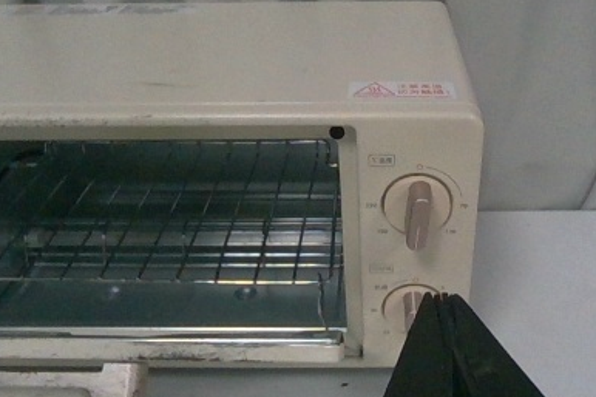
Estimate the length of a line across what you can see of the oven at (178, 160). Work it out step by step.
Actual span ≈ 25.4 cm
Edge pixels: (178, 5), (178, 365)
Apparent span = 365 - 5 = 360 px
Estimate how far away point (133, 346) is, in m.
0.376
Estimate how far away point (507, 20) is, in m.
0.469
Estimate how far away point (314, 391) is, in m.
0.404
